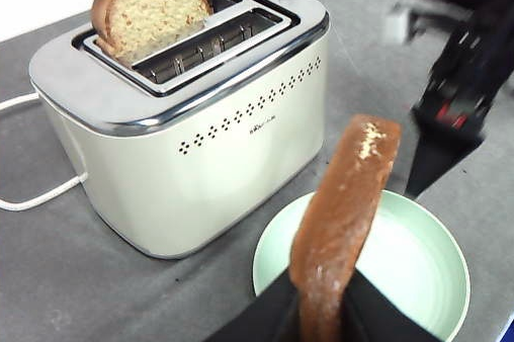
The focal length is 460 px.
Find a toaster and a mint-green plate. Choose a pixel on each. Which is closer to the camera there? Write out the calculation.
Toaster: pixel (181, 139), depth ≈ 33.9 cm
Mint-green plate: pixel (412, 260), depth ≈ 44.2 cm
Compare the depths: 33.9 < 44.2
Closer to the camera: toaster
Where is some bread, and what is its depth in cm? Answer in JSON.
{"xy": [154, 5], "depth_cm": 38.5}
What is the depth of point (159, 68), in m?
0.375
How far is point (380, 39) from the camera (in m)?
0.746
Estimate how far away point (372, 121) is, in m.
0.127
